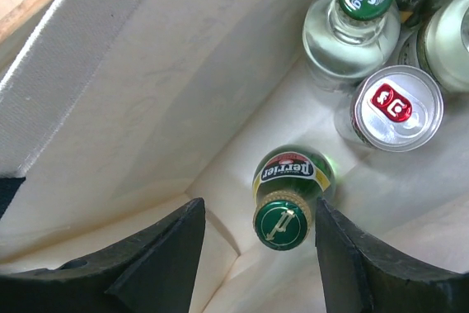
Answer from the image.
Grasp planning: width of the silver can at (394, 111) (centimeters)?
5.3 cm.
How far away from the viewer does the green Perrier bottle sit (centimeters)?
21.0 cm.
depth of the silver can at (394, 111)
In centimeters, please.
19.4 cm.
